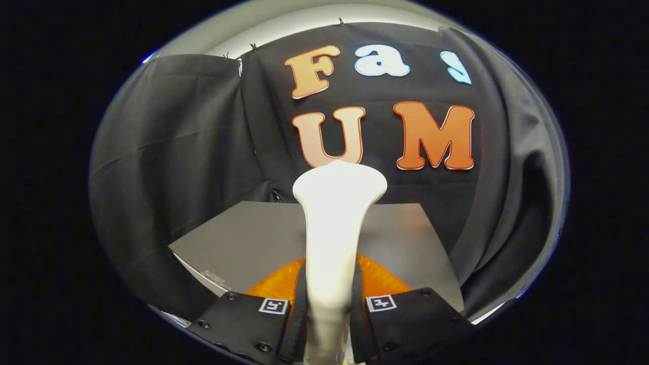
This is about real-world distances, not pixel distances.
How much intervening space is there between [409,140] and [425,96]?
243mm

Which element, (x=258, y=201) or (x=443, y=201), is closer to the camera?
(x=443, y=201)

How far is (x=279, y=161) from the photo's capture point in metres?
0.864

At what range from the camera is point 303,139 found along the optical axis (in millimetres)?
755

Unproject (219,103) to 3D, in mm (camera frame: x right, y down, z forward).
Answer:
(-573, -514, 613)

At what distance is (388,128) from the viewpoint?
0.610 meters

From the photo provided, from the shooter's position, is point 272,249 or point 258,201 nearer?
point 272,249

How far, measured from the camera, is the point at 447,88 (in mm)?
433

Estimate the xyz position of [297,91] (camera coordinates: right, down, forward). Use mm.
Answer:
(-153, -547, 667)

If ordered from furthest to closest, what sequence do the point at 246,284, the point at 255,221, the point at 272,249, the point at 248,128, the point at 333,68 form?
the point at 248,128, the point at 333,68, the point at 255,221, the point at 272,249, the point at 246,284

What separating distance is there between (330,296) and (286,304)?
0.034 m

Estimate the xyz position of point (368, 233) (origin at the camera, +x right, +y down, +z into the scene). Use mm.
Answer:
(71, 89, 278)

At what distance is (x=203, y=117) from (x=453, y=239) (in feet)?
4.706

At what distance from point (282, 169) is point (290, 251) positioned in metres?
0.701

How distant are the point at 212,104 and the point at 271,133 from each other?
0.393m

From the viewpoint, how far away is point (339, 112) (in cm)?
64.8

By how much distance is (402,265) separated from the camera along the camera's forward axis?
187 millimetres

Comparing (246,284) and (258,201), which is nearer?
(246,284)

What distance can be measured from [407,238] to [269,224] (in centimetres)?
28.2

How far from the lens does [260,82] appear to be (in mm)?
701

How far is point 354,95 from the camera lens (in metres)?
0.602

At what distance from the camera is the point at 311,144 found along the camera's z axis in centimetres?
75.4

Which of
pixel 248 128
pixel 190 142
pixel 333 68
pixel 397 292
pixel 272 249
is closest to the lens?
pixel 397 292
